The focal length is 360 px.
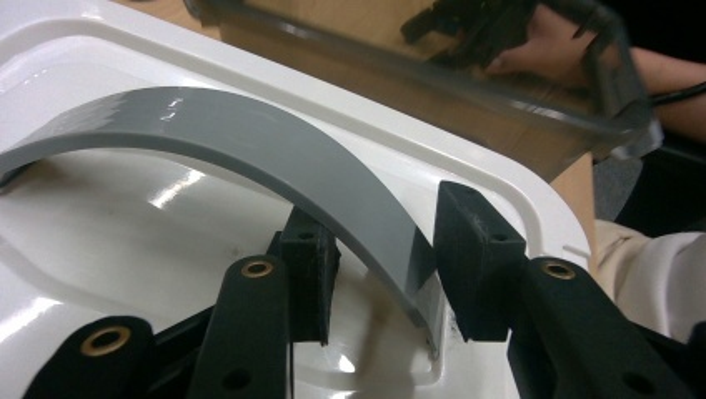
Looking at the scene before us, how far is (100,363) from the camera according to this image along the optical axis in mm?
48

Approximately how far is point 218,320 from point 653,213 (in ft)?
1.864

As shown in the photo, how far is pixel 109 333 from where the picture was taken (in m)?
0.054

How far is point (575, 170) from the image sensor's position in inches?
12.99

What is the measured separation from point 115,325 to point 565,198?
33.6 centimetres

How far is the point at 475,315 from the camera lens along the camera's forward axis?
78 millimetres

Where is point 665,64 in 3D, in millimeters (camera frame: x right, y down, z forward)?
(318, -139, 366)

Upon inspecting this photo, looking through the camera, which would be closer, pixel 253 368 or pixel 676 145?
pixel 253 368

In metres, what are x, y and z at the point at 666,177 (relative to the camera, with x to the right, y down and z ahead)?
(0.375, -0.027, 0.429)

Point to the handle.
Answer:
(250, 150)

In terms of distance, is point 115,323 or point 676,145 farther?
point 676,145

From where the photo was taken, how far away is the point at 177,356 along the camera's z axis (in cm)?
6.1

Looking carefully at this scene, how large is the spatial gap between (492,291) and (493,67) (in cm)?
32.5

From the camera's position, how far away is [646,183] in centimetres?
45.6

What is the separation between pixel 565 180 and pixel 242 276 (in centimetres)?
33.1

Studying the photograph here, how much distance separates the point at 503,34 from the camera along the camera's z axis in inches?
13.04

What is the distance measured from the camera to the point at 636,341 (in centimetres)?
5.2

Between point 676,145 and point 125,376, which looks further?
point 676,145
